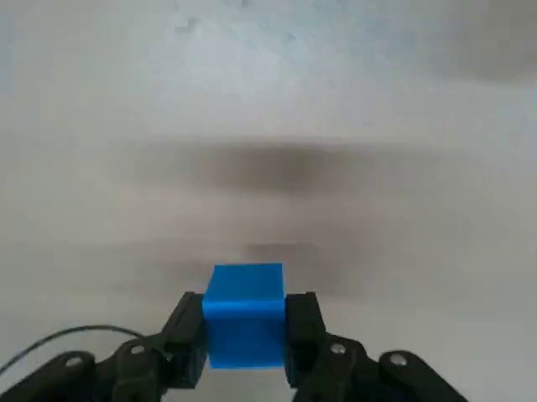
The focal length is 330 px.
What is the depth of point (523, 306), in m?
0.235
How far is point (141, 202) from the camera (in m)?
0.213
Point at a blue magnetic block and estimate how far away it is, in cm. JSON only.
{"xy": [241, 330], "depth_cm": 12.6}
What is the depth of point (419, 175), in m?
0.207
